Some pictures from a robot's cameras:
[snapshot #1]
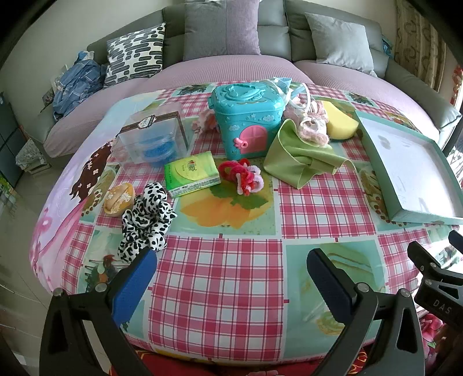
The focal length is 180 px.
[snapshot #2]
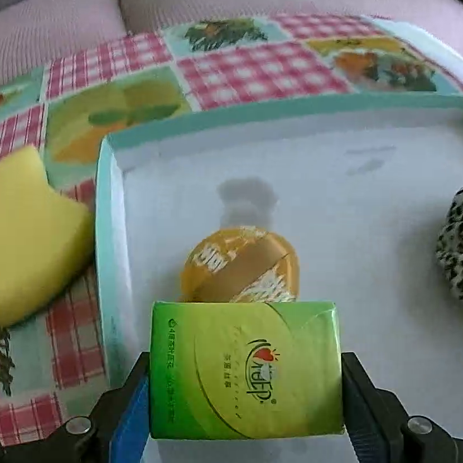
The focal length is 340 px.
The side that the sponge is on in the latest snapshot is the left.
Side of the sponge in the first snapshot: right.
